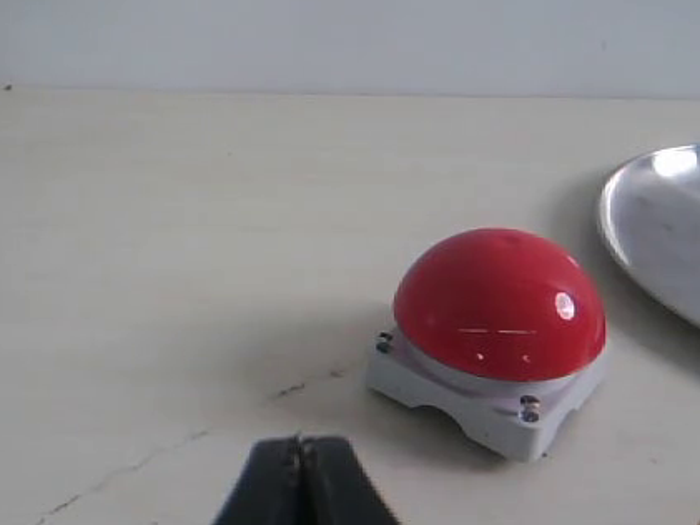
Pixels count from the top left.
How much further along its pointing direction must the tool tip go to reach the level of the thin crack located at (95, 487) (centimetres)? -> Around 19.0 cm forward.
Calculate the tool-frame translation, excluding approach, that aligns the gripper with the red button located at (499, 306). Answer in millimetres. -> The sideways and vertical offset from the gripper's axis to the red button located at (499, 306) is 80 mm to the right and 49 mm down.
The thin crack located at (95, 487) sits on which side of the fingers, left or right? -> Should be left.
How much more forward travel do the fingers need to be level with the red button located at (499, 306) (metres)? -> Still 0.192 m.
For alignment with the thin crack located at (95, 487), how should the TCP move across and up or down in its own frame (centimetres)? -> Move 8.2 cm to the left and 13.0 cm down.
